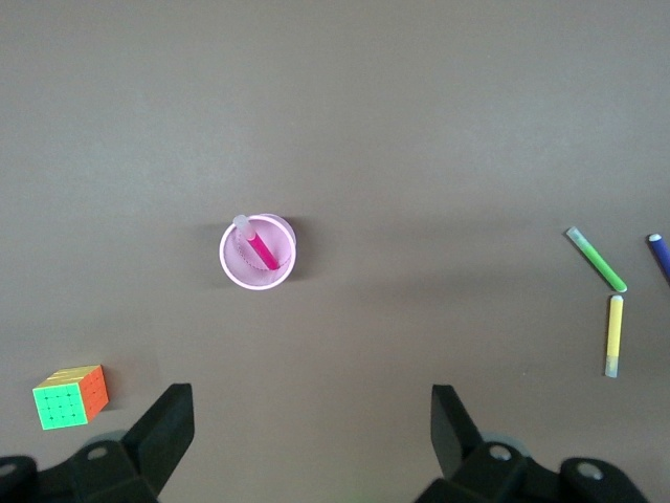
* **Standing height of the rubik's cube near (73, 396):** 2.3 in
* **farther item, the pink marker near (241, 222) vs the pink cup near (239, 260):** the pink cup
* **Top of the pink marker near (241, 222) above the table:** 4.4 in
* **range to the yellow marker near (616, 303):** 24.3 in
